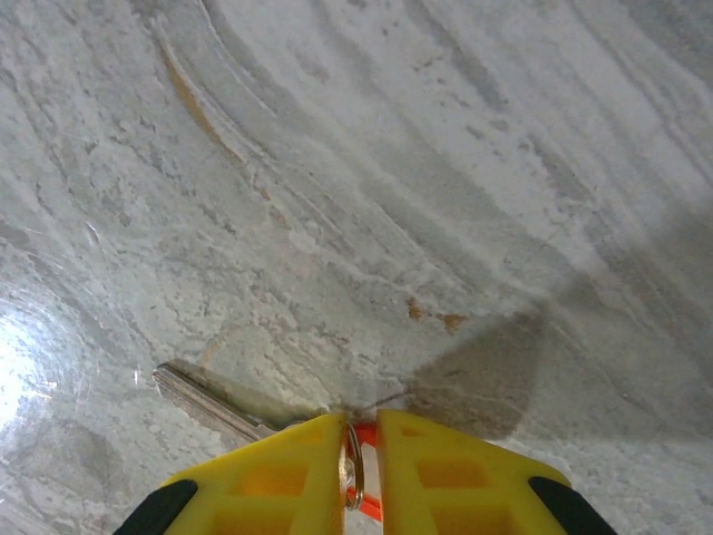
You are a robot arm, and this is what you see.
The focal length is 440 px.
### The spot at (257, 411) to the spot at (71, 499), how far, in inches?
3.0 inches

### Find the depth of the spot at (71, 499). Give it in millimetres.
129 millimetres

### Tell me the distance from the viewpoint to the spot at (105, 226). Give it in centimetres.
9.2 centimetres

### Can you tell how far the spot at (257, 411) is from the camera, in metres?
0.102 metres

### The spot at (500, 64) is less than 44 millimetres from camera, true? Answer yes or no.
no

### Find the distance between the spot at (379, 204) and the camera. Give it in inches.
3.1 inches

